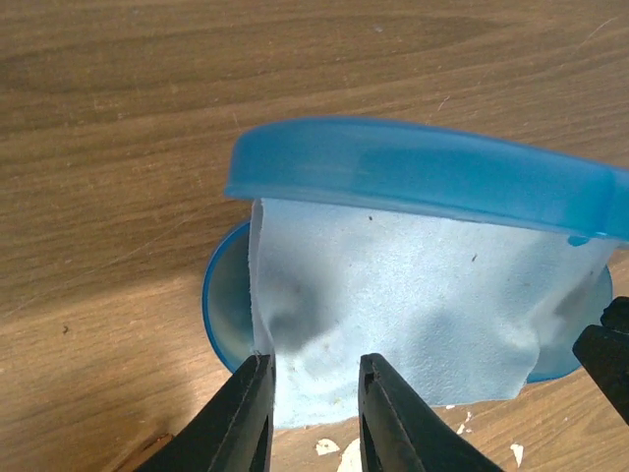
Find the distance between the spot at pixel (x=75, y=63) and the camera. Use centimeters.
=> 9.9
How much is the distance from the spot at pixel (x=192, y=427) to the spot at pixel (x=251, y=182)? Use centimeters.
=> 4.1
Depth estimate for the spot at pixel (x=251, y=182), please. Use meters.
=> 0.066
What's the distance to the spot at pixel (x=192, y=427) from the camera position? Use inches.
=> 2.4
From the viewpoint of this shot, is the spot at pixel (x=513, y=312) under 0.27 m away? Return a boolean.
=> true
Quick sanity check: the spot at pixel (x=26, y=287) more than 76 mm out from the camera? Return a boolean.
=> true
